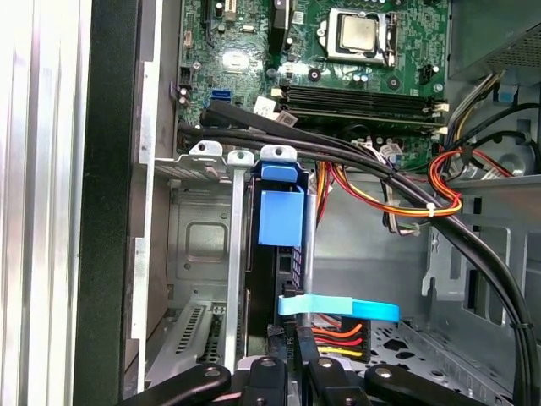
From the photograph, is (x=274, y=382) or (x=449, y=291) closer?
(x=274, y=382)

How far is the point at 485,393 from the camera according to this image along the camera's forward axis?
0.652ft

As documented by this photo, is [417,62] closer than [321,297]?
No

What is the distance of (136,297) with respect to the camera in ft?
0.473

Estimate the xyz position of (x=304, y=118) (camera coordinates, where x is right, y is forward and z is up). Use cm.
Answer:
(2.8, 27.8, 7.3)

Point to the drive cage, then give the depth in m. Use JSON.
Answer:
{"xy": [203, 254], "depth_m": 0.307}

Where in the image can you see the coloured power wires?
(334, 334)

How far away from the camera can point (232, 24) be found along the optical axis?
0.293 meters

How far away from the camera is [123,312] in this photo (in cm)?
13.9

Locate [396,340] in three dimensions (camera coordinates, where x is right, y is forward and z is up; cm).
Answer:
(10.8, 28.6, -11.5)

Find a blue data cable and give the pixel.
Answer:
(338, 309)

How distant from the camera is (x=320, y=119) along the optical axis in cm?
27.7

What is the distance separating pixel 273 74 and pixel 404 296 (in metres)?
0.245

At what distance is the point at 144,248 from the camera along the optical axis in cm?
14.5

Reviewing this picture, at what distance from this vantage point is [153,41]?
0.144 metres

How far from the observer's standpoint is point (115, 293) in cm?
13.7

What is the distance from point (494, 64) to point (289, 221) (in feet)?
0.849

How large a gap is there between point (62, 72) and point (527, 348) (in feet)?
1.340

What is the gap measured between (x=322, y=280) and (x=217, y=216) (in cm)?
11.7

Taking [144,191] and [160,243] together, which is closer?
[144,191]
